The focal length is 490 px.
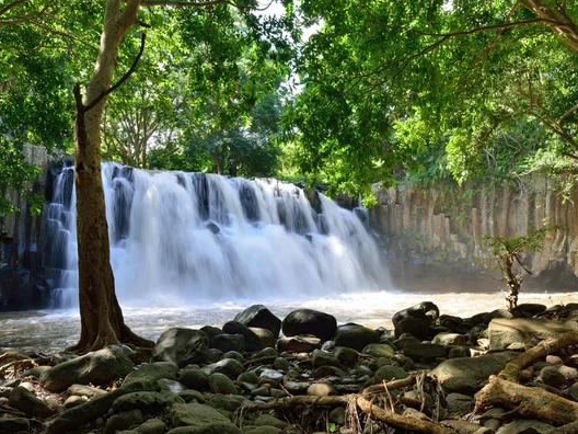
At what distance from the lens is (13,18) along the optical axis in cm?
905

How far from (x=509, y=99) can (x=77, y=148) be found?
9135 millimetres

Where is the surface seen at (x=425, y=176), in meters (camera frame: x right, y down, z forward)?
(6.60, -1.94, 23.78)

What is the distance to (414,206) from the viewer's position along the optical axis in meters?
24.9

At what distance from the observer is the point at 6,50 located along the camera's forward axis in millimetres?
9632

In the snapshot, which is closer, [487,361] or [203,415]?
[203,415]

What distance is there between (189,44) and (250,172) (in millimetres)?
20226

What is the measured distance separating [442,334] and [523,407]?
343cm

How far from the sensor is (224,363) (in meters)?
5.20

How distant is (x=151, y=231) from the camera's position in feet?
58.8

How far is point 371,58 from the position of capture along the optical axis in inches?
294

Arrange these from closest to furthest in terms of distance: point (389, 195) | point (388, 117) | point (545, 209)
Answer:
point (388, 117) → point (545, 209) → point (389, 195)

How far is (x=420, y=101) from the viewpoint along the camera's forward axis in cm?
764

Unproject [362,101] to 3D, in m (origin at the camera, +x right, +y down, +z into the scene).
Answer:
(1.21, -1.90, 8.03)

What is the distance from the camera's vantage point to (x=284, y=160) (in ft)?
108

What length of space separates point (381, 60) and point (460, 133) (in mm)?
4205

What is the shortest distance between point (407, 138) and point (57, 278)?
12.1 meters

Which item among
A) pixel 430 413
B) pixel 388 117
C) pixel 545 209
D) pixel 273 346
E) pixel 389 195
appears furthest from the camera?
pixel 389 195

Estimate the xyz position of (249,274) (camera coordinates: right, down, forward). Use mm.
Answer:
(-1518, 2179, 18455)

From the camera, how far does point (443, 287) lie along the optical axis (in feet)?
80.7

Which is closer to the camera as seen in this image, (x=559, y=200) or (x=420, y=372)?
(x=420, y=372)

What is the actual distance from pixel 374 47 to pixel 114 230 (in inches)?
514

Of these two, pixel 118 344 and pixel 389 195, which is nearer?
pixel 118 344
